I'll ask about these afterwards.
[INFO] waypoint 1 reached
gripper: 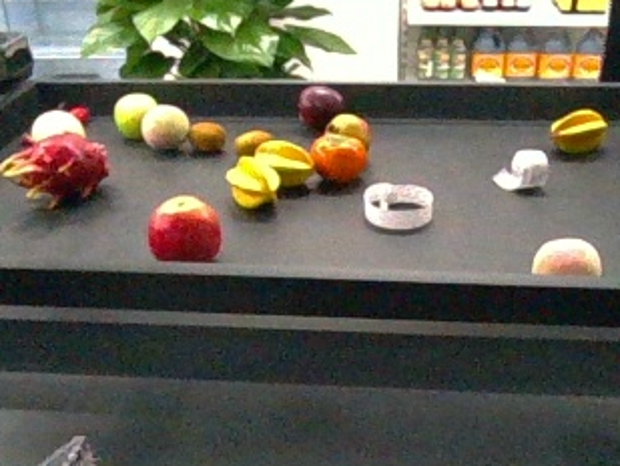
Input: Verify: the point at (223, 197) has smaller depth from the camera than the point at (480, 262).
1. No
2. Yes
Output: 1. No
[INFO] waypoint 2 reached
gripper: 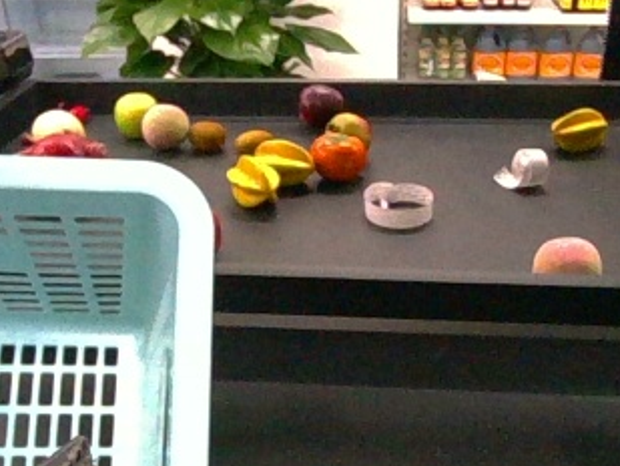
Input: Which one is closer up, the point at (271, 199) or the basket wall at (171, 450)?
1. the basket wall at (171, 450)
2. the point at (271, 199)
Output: 1. the basket wall at (171, 450)
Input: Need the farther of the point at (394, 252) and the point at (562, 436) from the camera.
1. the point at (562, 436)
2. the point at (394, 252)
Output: 2. the point at (394, 252)
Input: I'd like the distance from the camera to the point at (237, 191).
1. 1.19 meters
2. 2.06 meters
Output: 1. 1.19 meters
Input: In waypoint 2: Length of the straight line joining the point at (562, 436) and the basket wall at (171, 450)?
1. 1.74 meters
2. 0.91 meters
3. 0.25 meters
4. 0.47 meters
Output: 4. 0.47 meters
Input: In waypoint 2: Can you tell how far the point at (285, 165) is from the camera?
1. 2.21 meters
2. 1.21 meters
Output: 2. 1.21 meters
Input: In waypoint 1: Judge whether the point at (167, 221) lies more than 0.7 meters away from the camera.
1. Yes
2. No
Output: 1. Yes
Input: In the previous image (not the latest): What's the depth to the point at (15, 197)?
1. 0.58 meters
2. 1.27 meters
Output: 2. 1.27 meters
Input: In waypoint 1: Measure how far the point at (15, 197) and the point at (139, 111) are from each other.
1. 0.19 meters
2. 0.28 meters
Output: 2. 0.28 meters
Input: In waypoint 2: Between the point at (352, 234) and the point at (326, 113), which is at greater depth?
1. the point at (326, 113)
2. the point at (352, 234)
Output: 1. the point at (326, 113)
